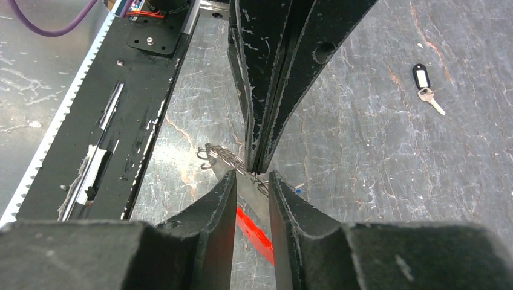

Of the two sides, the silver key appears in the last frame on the right.
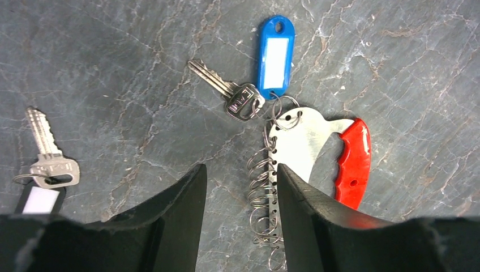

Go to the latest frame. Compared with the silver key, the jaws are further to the right in the image.
